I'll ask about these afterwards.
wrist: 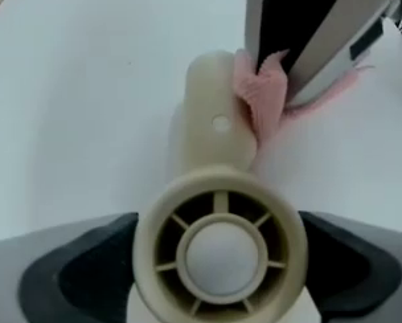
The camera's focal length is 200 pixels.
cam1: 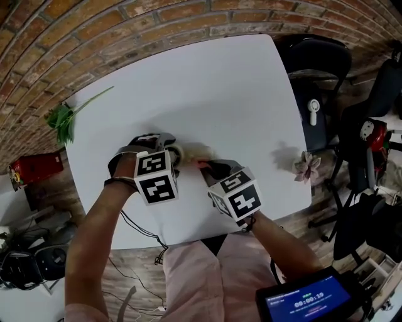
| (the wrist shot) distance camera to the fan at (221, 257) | 8 centimeters. |
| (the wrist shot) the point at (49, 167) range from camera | 13 centimeters. |
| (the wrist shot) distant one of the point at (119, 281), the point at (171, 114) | The point at (171, 114). |
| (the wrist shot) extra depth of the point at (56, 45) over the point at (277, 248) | 7 centimeters. |
